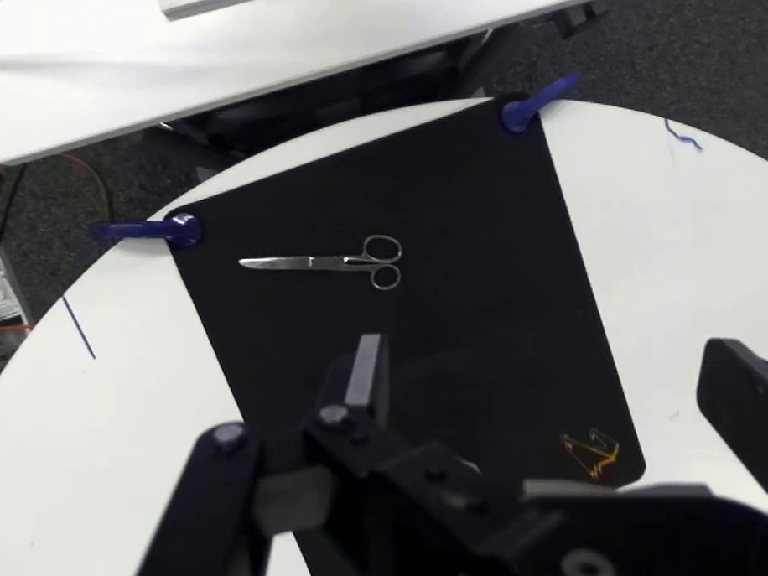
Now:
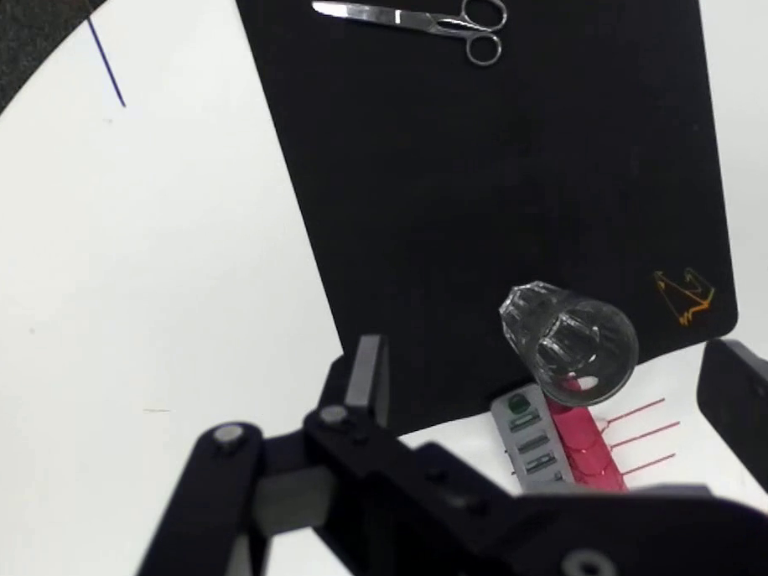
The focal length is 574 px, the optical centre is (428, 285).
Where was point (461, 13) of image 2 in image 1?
[363, 252]
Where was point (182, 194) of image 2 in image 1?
[147, 421]
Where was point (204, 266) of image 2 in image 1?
[169, 476]
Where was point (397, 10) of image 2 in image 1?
[310, 257]
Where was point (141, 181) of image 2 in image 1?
[113, 415]
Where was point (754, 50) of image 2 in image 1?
[621, 244]
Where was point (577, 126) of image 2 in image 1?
[474, 325]
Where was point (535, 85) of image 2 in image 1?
[433, 298]
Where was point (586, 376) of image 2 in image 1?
hidden
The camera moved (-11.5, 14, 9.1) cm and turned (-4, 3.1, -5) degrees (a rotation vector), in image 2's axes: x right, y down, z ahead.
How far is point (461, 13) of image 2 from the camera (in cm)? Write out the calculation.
Match in image 1: (363, 252)
Lens distortion: small
Corrected for the turn = (363, 252) rotated by (4, -3.1, 5) degrees = (336, 204)
Parallax in y = 204 - 13 = 191 px
Pixels from centre = 204 - 285 = -81 px
Depth = (focal length × move down - pixels from centre × move ahead) / parallax = (574 × 14 - (-81) × 9.1) / 191 = (8036 - (-737.1)) / 191 = 8773.1 / 191 = 45.9 cm
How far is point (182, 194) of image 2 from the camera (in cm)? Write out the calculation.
Match in image 1: (147, 421)
Lens distortion: small
Corrected for the turn = (147, 421) rotated by (4, -3.1, 5) degrees = (102, 356)
Parallax in y = 356 - 194 = 162 px
Pixels from centre = 356 - 285 = 71 px
Depth = (focal length × move down - pixels from centre × move ahead) / parallax = (574 × 14 - 71 × 9.1) / 162 = (8036 - 646.1) / 162 = 7389.9 / 162 = 45.6 cm
